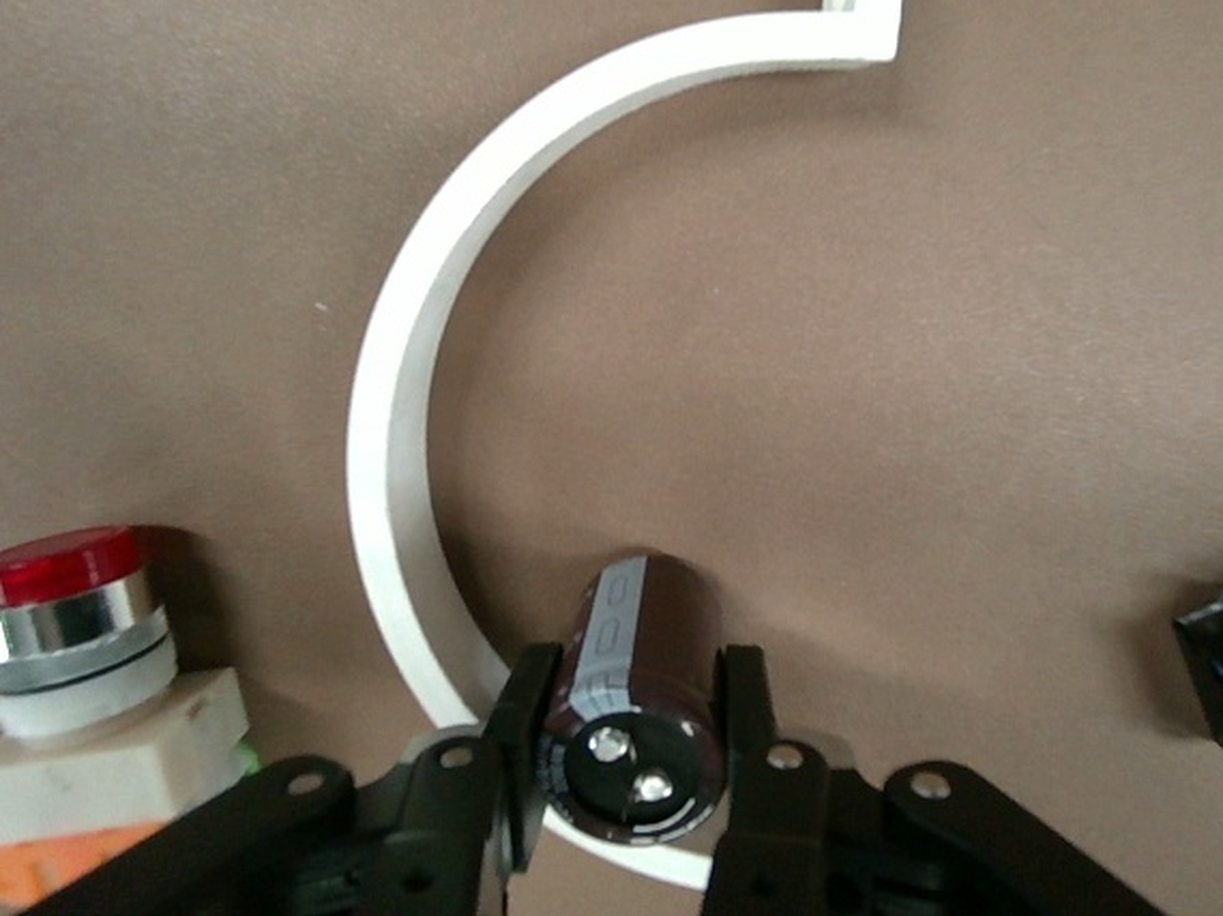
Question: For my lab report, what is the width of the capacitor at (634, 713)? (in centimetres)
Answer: About 2.5 centimetres

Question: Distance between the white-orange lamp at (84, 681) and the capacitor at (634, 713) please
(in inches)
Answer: About 3.9 inches

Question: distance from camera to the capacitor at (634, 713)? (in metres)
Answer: About 0.118 metres

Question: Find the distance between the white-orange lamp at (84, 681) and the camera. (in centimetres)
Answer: About 14.2 centimetres

